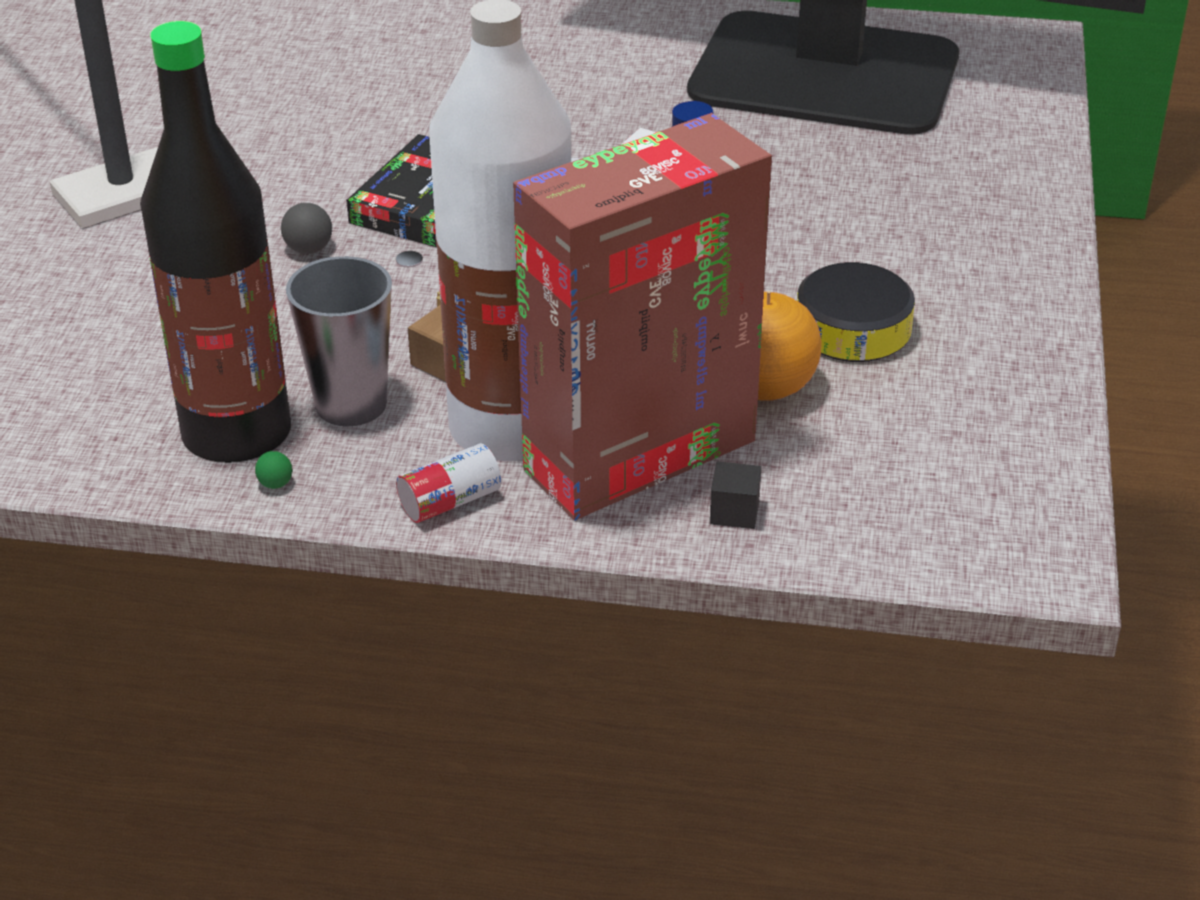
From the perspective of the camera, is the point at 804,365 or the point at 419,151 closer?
the point at 804,365

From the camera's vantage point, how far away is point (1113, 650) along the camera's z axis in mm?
1231

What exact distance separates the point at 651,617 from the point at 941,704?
1.139 ft

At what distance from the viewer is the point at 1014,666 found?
2.237m

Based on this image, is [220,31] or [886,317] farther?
[220,31]

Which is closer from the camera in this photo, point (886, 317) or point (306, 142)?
point (886, 317)

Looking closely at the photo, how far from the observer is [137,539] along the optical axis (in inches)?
51.39

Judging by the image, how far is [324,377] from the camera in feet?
4.398

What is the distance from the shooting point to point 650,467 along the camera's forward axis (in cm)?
130.7

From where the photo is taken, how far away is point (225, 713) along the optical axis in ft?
7.168

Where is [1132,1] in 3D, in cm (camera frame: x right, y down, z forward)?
(43.8, -36.9, 162.9)

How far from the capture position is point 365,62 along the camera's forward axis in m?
1.777

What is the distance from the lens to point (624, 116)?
5.579ft

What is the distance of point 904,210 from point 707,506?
0.400 m

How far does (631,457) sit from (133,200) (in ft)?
1.726

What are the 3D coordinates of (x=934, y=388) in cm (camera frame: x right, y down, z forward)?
(23.7, -4.4, 140.2)

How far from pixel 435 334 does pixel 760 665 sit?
95.4 cm
